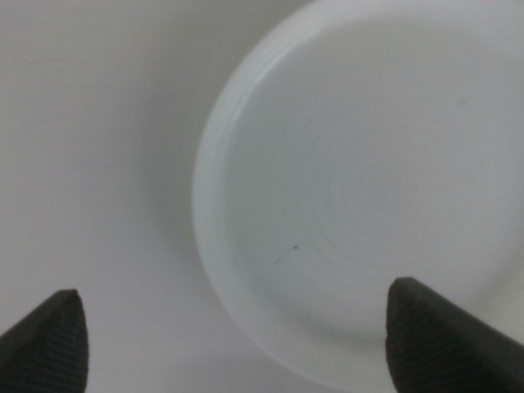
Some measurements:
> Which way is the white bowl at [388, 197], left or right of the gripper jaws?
right
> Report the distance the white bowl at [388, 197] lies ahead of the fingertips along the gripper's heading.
103 mm
